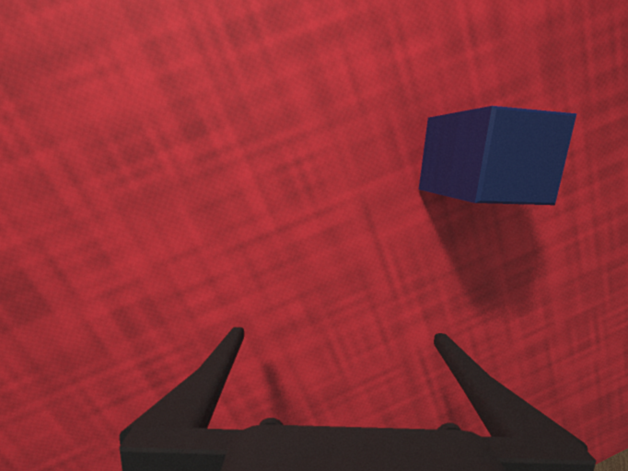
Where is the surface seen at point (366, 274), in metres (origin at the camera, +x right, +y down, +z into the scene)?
(0.022, 0.016, 0.136)

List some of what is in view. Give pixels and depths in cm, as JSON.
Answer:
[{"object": "block", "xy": [496, 155], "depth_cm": 9.2}]

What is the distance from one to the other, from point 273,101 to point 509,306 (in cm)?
14.0

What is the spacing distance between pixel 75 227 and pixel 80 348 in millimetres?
47

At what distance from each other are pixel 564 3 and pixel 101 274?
0.652ft

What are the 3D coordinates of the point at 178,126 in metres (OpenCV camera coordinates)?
(-0.046, -0.037, 0.110)

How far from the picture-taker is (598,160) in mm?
142

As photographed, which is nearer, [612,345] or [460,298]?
[460,298]

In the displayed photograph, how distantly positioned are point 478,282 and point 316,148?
95mm

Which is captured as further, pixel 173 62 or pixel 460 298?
pixel 460 298

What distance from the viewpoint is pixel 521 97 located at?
128mm

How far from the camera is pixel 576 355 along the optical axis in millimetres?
169

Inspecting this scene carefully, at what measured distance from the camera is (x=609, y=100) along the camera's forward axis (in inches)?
5.32

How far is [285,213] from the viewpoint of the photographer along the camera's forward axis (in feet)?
0.406

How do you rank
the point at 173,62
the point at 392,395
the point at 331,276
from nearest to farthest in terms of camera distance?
the point at 173,62, the point at 331,276, the point at 392,395

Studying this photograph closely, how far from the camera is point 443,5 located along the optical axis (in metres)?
0.115

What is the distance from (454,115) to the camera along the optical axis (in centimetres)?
10.6

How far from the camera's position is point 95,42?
0.329 feet
